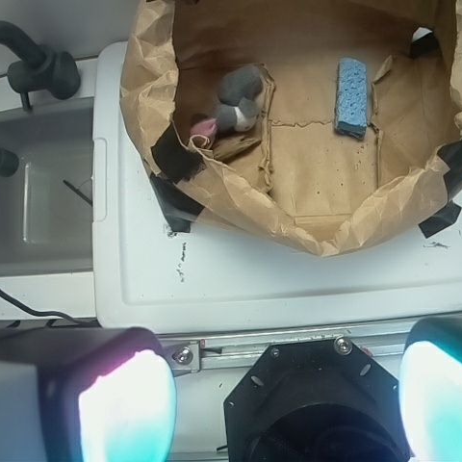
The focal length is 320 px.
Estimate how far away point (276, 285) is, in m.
0.287
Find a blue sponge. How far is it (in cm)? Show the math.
Pixel: (350, 108)
Opposite edges: (350, 59), (350, 135)
Apparent span = 135 - 59 = 76 px
True span ≈ 6.8 cm
Distance from the camera = focal length × true span / apparent span = 320 × 6.8 / 76 = 28.6 cm
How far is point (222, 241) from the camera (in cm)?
29.3
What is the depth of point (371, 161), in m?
0.289
